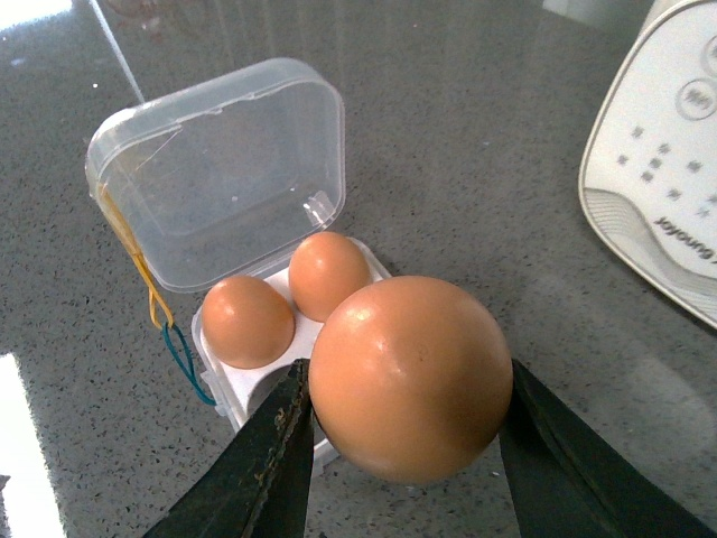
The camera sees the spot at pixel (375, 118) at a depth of 15 in.
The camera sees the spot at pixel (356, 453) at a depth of 3 in.
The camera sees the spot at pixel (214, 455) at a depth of 9 in.
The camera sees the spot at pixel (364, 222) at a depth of 12 in.
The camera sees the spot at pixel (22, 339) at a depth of 10 in.
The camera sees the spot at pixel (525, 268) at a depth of 11 in.
